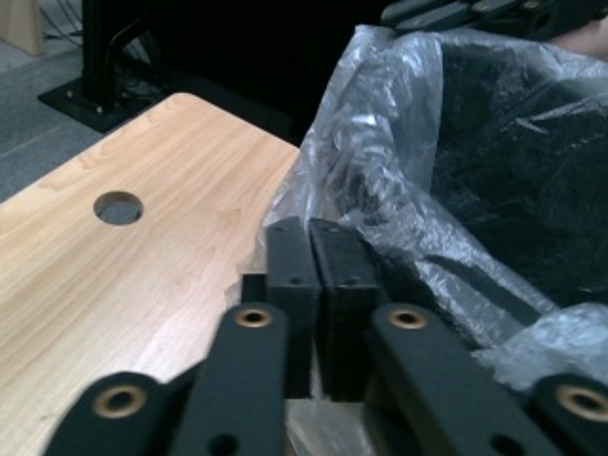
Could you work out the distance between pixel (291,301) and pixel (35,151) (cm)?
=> It comes to 150 cm.
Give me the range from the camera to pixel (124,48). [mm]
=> Maybe 1553 mm.
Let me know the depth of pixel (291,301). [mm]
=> 79 mm, roughly.
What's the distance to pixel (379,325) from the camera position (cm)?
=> That's 7 cm.
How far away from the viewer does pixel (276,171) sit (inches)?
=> Roughly 21 in from the viewpoint.
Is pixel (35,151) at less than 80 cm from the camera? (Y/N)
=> N
